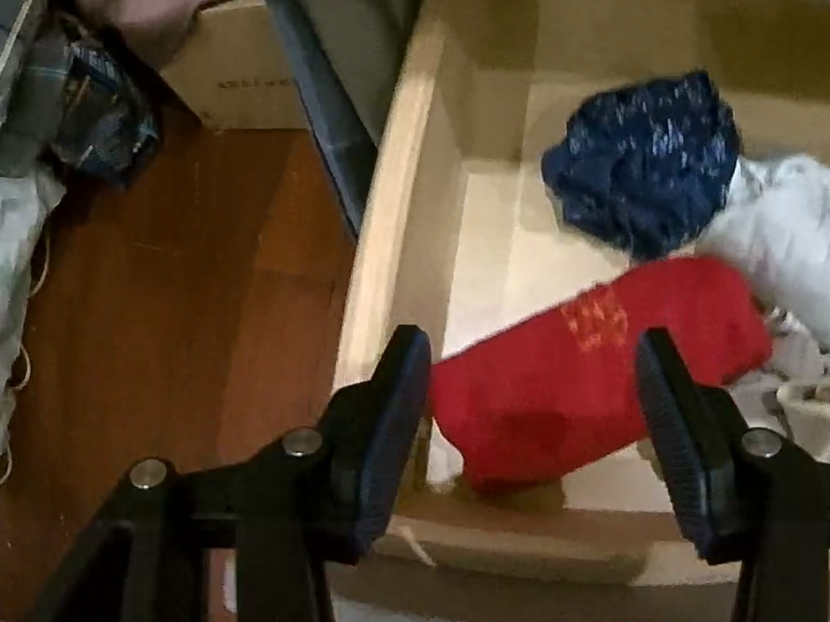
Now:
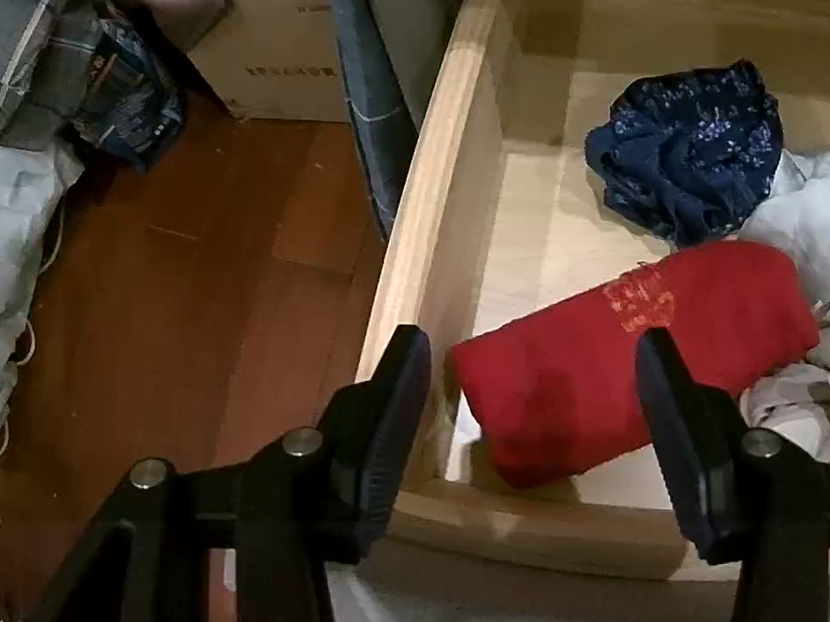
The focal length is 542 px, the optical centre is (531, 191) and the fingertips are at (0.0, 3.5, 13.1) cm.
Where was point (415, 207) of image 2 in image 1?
[375, 234]
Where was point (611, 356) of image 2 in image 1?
[571, 374]
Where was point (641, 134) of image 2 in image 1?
[594, 152]
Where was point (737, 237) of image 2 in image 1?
[692, 248]
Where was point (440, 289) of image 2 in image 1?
[406, 311]
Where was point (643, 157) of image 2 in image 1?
[596, 177]
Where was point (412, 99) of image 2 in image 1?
[371, 125]
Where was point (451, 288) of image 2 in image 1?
[417, 309]
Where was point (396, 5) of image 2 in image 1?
[346, 40]
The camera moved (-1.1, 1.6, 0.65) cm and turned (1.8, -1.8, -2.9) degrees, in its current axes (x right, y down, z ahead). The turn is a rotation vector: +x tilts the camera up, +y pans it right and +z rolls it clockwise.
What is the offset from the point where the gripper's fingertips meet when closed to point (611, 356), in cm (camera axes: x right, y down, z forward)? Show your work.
Same point in image 1: (571, 374)
Lens distortion: small
Corrected for the turn = (571, 374) rotated by (-1.8, 1.8, 2.9) degrees = (579, 396)
Shift in y = 396 - 356 = 40 px
Pixels from centre = 396 - 191 = 205 px
Depth = (focal length * move down - pixels from centre * move ahead) / shift = (542 * 1.6 - 205 * 0.65) / 40 = (867.2 - 133.25) / 40 = 733.95 / 40 = 18.3 cm
Right of the camera ~ 2.8 cm
Down from the camera ~ 5.8 cm
From the fingertips = (right, down, depth) - fingertips = (2.8, 5.8, 18.3) - (0.0, 3.5, 13.1) = (2.8, 2.3, 5.2) cm
Between the fingers? no
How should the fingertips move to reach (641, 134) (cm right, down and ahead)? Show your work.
Same point in image 1: (594, 152)
Lens distortion: small
Corrected for the turn = (594, 152) rotated by (-1.8, 1.8, 2.9) degrees = (613, 173)
Shift in y = 173 - 134 = 39 px
Pixels from centre = 173 - 191 = -18 px
Depth = (focal length * move down - pixels from centre * move ahead) / shift = (542 * 1.6 - (-18) * 0.65) / 39 = (867.2 - (-11.7)) / 39 = 878.9 / 39 = 22.5 cm
Right of the camera = (x - centre x) * depth / focal length = (641 - 531) * 22.5 / 542 = 4.6 cm
Down from the camera = (y - centre y) * depth / focal length = (134 - 191) * 22.5 / 542 = -2.4 cm
From the fingertips = (right, down, depth) - fingertips = (4.6, -2.4, 22.5) - (0.0, 3.5, 13.1) = (4.6, -5.9, 9.4) cm
Between the fingers? no
